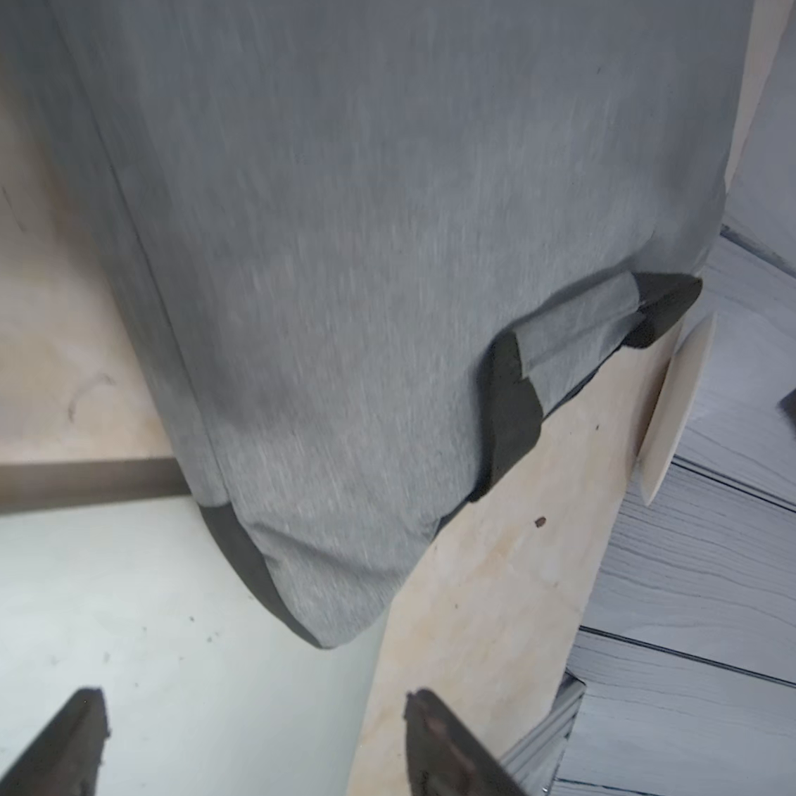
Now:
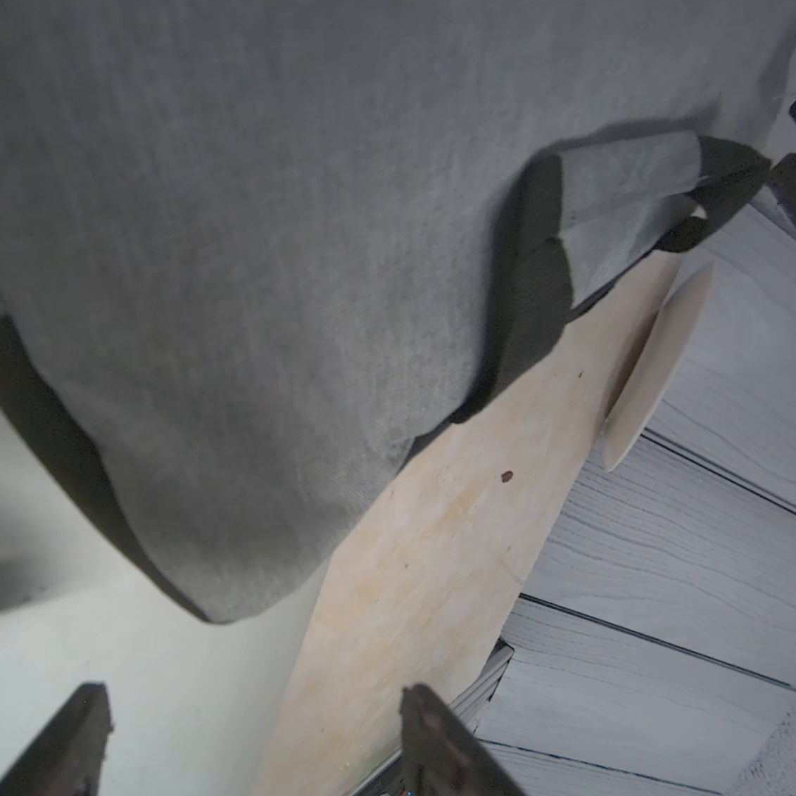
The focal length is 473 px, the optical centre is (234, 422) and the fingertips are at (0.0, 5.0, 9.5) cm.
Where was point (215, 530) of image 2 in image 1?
[323, 593]
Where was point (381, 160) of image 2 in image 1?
[396, 378]
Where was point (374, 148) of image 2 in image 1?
[392, 374]
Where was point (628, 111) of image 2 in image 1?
[569, 279]
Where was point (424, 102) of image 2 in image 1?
[417, 343]
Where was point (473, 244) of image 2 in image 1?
[462, 393]
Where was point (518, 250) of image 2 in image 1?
[493, 395]
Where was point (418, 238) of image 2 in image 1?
[424, 403]
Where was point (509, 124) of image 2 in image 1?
[474, 329]
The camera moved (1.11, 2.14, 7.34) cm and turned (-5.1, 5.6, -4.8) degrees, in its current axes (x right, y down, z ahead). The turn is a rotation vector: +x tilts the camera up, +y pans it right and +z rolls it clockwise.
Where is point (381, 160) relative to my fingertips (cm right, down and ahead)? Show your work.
In image 1: (396, 378)
Lens distortion: small
Corrected for the turn = (396, 378) rotated by (5.1, -5.6, 4.8) degrees = (352, 349)
Disparity in y = 349 - 160 = 189 px
Pixels from centre = 349 - 422 = -73 px
Depth = (focal length × move down - pixels from centre × move ahead) / disparity = (473 × 2.14 - (-73) × 7.34) / 189 = (1012.22 - (-535.82)) / 189 = 1548.04 / 189 = 8.2 cm
Right of the camera ≈ 2.5 cm
Down from the camera ≈ -4.3 cm
Offset = (right, down, depth) - fingertips = (2.5, -4.3, 8.2) - (0.0, 5.0, 9.5) = (2.5, -9.3, -1.3) cm
Between the fingers? no
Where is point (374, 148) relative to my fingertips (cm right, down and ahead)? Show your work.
In image 1: (392, 374)
Lens distortion: small
Corrected for the turn = (392, 374) rotated by (5.1, -5.6, 4.8) degrees = (349, 344)
Disparity in y = 344 - 148 = 196 px
Pixels from centre = 344 - 422 = -78 px
Depth = (focal length × move down - pixels from centre × move ahead) / disparity = (473 × 2.14 - (-78) × 7.34) / 196 = (1012.22 - (-572.52)) / 196 = 1584.74 / 196 = 8.1 cm
Right of the camera ≈ 2.4 cm
Down from the camera ≈ -4.4 cm
Offset = (right, down, depth) - fingertips = (2.4, -4.4, 8.1) - (0.0, 5.0, 9.5) = (2.4, -9.4, -1.4) cm
Between the fingers? no
